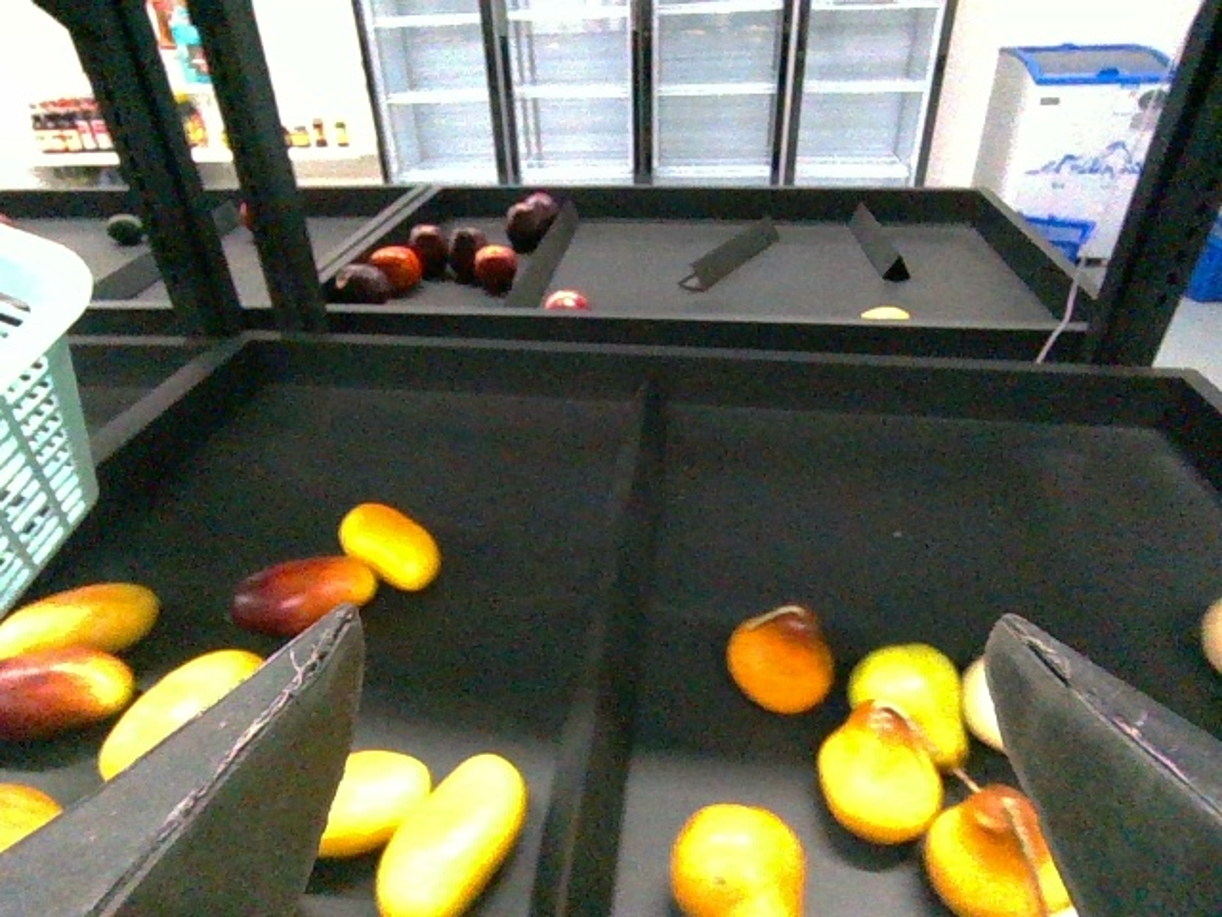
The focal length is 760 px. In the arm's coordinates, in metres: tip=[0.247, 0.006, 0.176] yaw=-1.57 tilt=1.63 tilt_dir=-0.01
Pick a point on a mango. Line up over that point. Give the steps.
Mango: at (451, 833)
Where the gripper would land: below the picture
Error right in the picture ~ -0.114 m
Error up in the picture ~ 0.228 m
Picture right, in the arm's axes = (cos(yaw), sin(yaw)) = (cos(-1.57), sin(-1.57)) = (0.001, -1.000)
Picture up, in the arm's axes = (-sin(yaw), cos(yaw)) = (1.000, 0.001)
Move = error right * picture right + error up * picture up = -0.114 * (0.001, -1.000) + 0.228 * (1.000, 0.001) = (0.228, 0.114) m
Goal = tip + move = (0.247, 0.006) + (0.228, 0.114) = (0.475, 0.120) m
Distance to move = sqrt(0.228**2 + 0.114**2) = 0.255 m
Lined up before moving (within 0.02 m)? 0.255 >= 0.02, so no
